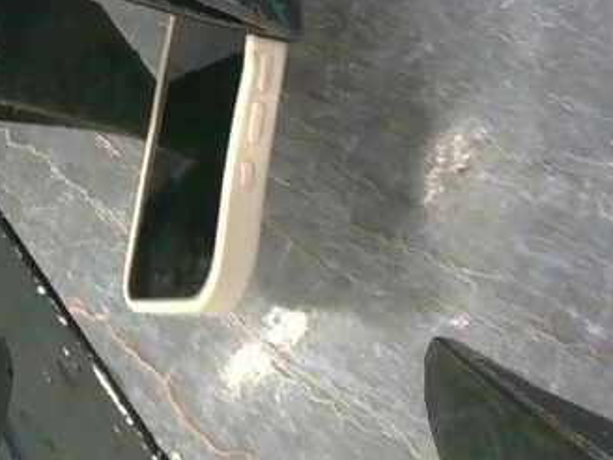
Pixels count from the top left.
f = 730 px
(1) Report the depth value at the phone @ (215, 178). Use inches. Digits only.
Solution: 7.6
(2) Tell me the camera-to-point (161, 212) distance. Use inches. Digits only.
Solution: 8.8
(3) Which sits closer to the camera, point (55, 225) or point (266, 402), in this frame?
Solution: point (266, 402)
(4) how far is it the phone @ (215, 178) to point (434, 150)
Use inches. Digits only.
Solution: 3.7
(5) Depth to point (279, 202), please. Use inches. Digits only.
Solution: 11.0
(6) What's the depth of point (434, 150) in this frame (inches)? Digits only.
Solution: 10.2
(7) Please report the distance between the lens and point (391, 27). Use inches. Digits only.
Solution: 10.6
